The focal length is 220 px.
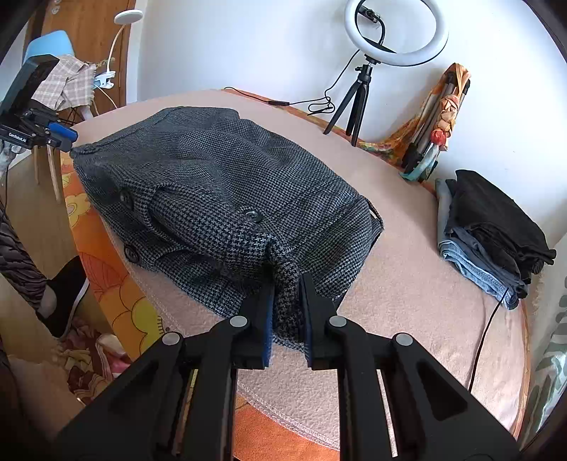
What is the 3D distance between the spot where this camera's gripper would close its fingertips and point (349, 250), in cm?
8.8

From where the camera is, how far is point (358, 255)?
19.1cm

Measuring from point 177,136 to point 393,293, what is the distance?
30.4 centimetres

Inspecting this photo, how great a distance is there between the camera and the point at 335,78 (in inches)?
19.55

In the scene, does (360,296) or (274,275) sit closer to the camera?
(274,275)

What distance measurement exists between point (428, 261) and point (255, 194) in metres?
0.252

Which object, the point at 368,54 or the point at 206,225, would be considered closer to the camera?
the point at 206,225

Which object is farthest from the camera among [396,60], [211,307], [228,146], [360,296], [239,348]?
[396,60]

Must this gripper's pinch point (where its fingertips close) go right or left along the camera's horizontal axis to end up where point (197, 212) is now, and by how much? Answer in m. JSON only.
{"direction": "left", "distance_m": 0.053}

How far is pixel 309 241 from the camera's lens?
205 millimetres

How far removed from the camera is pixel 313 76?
0.518 meters

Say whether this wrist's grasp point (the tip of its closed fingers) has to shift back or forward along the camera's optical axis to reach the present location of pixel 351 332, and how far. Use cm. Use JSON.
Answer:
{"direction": "back", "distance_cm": 6.1}

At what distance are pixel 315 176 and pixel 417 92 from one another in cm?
44.9

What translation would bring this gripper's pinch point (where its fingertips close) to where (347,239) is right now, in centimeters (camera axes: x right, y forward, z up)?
(6.0, 7.2, 2.3)

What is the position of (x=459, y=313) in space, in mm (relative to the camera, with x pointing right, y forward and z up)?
(232, 200, -115)

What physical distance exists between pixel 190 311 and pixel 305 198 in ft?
0.515

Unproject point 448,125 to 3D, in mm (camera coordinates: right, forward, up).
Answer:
(351, 329, 216)

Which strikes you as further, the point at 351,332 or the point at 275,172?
the point at 275,172

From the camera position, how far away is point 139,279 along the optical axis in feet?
0.490

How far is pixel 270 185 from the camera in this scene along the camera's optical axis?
22.9cm

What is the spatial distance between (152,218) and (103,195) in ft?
0.348

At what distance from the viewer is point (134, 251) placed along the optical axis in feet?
0.492

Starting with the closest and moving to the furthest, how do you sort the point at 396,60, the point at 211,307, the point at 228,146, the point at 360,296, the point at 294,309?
the point at 294,309 → the point at 211,307 → the point at 360,296 → the point at 228,146 → the point at 396,60

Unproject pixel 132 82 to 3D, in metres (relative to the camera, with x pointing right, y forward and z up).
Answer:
(-1.225, 1.146, 1.162)

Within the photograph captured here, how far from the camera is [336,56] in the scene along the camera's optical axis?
18.07 inches

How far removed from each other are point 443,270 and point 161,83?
5.154 feet

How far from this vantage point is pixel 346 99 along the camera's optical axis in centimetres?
45.2
